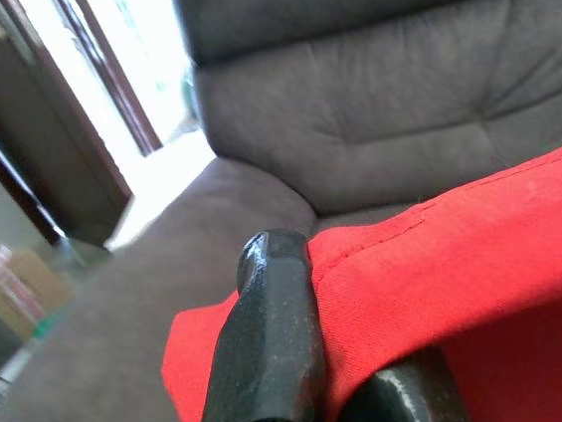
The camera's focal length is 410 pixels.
**Question:** Distance of point (483,142) from the lens? I need it in m. Just the number.
**Answer:** 0.660

**Question:** From the camera's point of view, which is nearer: point (115,163) or point (425,147)?
**Answer:** point (425,147)

**Question:** Am I right that point (353,264) is closer to the camera than point (243,79), or not?
**Answer:** Yes

**Question:** does point (508,28) sit further than 0.41 meters away from the lens
**Answer:** Yes

**Question:** How far away from the viewer does point (41,38) sit? I need it in m. Just the number.
**Answer:** 1.189

**Question:** Estimate, in the real 3D scene, the distance from point (508,28) to point (425,147). I need it in m. Just the number.
**Answer:** 0.213

